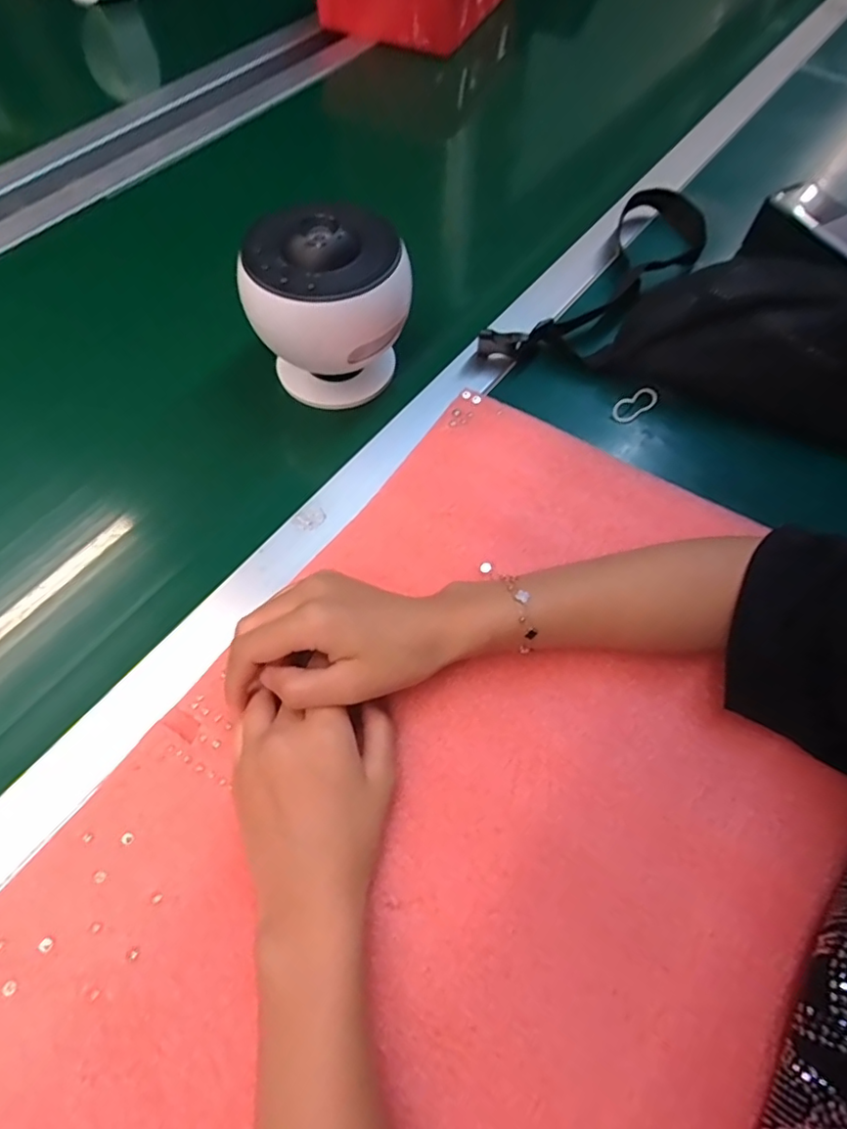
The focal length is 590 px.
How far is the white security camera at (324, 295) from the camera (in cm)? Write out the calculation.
Opposite edges: (328, 204), (328, 410)
Real size ≈ 14.9 cm
Size in pixels = 410 - 204 = 206 px
Distance = focal length · real size / size in pixels = 590 · 14.9 / 206 = 42.7 cm
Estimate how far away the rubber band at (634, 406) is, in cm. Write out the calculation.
Opposite edges: (612, 419), (656, 391)
Real size ≈ 4.1 cm
Size in pixels = √((656 - 612)² + (419 - 391)²) = 52 px
Distance = focal length · real size / size in pixels = 590 · 4.1 / 52 = 46.5 cm
